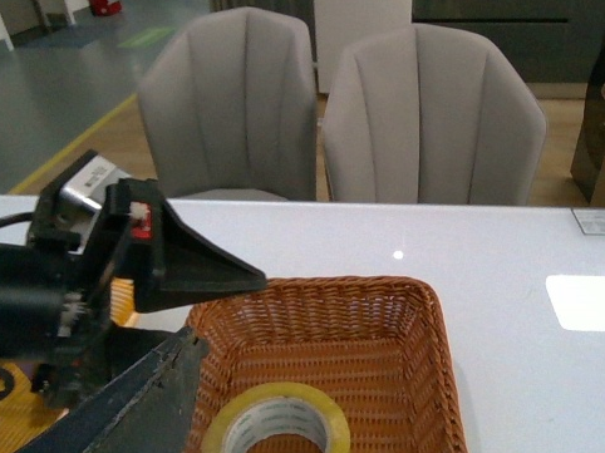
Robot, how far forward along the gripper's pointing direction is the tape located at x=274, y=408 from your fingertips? ~8.0 inches
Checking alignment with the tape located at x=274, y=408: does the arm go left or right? left
